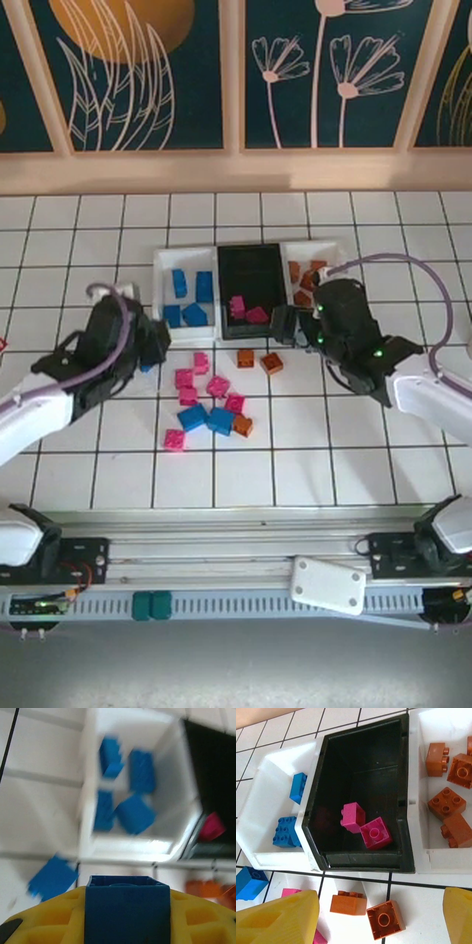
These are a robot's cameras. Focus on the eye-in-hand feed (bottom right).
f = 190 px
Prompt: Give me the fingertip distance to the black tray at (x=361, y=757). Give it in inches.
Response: It's 9.5 inches.

